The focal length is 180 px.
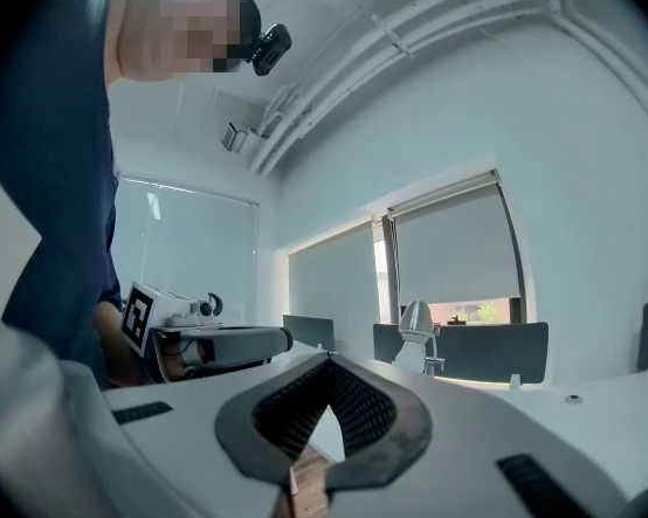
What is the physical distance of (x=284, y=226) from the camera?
2178 mm

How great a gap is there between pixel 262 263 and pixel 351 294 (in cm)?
126.5

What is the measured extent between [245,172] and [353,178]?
1.704 metres

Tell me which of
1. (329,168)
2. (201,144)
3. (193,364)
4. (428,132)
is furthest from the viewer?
(201,144)

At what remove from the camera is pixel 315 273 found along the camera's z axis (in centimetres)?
183.3

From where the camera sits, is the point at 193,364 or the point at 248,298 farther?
the point at 248,298

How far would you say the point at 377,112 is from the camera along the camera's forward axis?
4.031ft

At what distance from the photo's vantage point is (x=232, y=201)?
6.829 ft

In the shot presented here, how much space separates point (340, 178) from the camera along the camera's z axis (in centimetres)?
146.4

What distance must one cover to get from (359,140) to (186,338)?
5.552 ft

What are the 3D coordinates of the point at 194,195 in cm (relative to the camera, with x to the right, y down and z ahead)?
(-155.2, -77.0, 182.4)

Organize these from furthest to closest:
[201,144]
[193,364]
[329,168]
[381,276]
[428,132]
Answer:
1. [201,144]
2. [329,168]
3. [381,276]
4. [428,132]
5. [193,364]

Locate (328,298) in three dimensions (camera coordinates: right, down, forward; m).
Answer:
(0.037, 0.375, 1.635)

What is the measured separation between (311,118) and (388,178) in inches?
43.96

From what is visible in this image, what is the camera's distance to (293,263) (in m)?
2.211

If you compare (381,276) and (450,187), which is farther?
(381,276)

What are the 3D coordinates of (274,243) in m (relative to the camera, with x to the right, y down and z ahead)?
(-0.658, -0.204, 2.303)

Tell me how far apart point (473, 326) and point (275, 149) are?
2.560 metres

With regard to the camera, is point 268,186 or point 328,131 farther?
point 268,186

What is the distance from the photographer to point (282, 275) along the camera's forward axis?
2.280 meters

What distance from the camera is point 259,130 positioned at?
6.438 feet

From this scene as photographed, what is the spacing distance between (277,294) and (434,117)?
230.7 cm

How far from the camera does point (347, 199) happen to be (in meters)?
1.362
